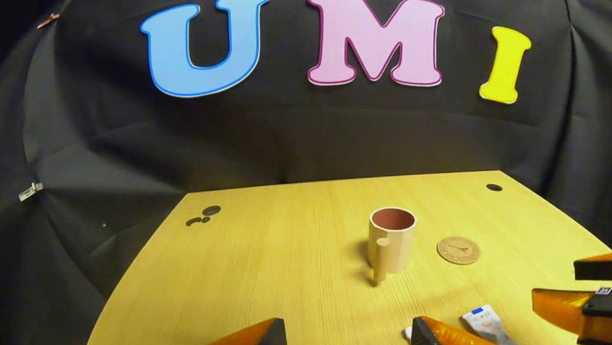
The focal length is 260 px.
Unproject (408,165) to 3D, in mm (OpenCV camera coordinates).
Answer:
(312, -32, 758)

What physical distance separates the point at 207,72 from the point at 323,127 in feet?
1.165

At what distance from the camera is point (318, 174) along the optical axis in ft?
2.537

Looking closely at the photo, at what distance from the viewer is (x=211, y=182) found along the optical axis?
761mm

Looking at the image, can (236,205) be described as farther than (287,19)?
Yes

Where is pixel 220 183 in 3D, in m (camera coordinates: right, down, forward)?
(-0.264, 0.032, 0.766)

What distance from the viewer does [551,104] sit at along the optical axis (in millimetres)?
588

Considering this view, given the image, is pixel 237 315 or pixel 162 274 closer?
pixel 237 315

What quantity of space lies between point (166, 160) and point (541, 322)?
3.152 ft

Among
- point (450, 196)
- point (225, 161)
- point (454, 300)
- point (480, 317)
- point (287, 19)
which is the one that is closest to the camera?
point (480, 317)

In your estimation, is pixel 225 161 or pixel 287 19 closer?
pixel 287 19

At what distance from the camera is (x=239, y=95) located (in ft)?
2.084

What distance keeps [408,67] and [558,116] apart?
0.663 m

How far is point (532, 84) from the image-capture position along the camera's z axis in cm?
56.7

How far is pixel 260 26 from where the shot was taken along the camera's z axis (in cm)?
54.0

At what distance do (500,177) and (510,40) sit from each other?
1.787ft

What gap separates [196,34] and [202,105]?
220mm

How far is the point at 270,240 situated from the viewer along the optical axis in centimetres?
51.4

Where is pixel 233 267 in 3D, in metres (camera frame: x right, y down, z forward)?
(-0.140, 0.193, 0.440)

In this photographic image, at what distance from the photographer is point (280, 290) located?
0.379 metres

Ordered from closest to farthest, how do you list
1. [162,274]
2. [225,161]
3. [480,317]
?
1. [480,317]
2. [162,274]
3. [225,161]

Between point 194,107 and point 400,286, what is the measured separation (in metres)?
0.669

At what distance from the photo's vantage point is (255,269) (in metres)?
0.431
